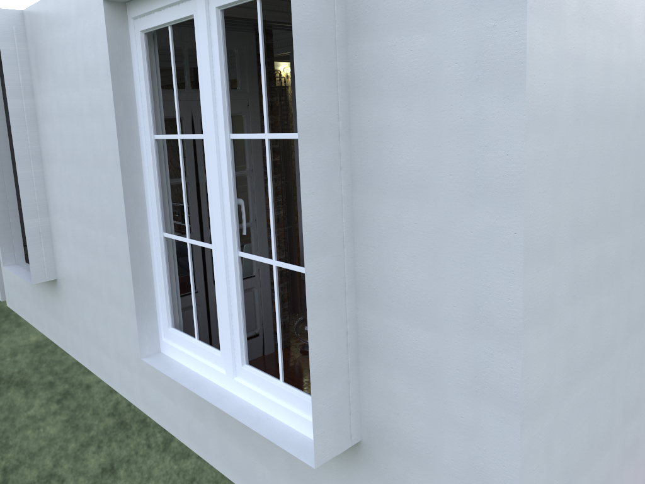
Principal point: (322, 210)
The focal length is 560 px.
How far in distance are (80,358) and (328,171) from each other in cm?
382

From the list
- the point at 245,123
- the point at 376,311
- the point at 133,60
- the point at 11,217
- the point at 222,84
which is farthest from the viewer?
the point at 11,217

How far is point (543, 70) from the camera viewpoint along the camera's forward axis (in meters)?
1.65

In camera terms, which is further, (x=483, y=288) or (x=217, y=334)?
(x=217, y=334)

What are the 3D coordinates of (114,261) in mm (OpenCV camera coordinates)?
(-1490, 365, 3992)

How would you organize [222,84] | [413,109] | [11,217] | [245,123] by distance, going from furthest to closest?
1. [11,217]
2. [245,123]
3. [222,84]
4. [413,109]

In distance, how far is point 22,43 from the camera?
4656 millimetres

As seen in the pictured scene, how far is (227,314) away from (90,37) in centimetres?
223

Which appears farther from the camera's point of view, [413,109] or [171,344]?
[171,344]

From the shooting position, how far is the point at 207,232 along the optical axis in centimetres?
434

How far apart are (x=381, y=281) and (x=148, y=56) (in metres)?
1.83

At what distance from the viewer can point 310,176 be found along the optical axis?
1998 mm

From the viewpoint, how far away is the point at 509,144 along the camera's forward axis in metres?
1.65

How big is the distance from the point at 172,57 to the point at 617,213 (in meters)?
2.15

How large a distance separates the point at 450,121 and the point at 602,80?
0.62 metres

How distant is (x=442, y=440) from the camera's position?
2007mm

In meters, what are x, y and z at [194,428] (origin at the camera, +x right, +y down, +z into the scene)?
(-0.79, 1.35, 3.44)

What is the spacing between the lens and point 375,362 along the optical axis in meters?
2.20

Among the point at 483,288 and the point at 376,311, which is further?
the point at 376,311

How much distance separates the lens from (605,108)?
6.56ft

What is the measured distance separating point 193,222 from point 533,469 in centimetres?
302

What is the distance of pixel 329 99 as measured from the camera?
2.02 meters

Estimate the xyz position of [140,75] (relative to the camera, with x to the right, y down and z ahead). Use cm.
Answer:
(-99, -73, 302)
